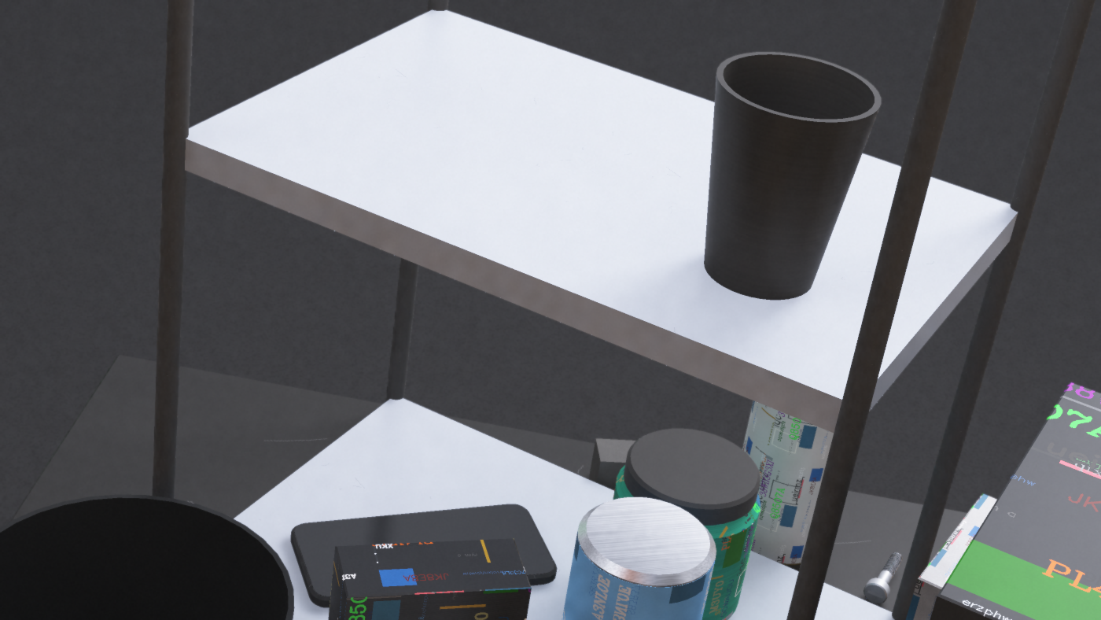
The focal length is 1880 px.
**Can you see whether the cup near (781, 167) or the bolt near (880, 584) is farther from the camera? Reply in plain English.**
Depth comparison of the cup near (781, 167) and the bolt near (880, 584): the farther is the bolt.

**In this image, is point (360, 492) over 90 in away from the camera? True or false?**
False.

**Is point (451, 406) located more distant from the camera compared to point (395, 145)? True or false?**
True.

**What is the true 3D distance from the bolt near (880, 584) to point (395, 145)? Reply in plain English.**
The distance from the bolt near (880, 584) to point (395, 145) is 17.0 in.

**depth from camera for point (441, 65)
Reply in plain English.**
From the viewpoint of this photo, point (441, 65) is 41.5 in away.

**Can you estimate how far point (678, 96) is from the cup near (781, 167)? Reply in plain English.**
The straight-line distance between the cup near (781, 167) and point (678, 96) is 9.5 in.

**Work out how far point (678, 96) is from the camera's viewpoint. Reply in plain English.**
Relative to the camera, point (678, 96) sits at a depth of 41.8 in.

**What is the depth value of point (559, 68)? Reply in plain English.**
Relative to the camera, point (559, 68) sits at a depth of 42.2 in.

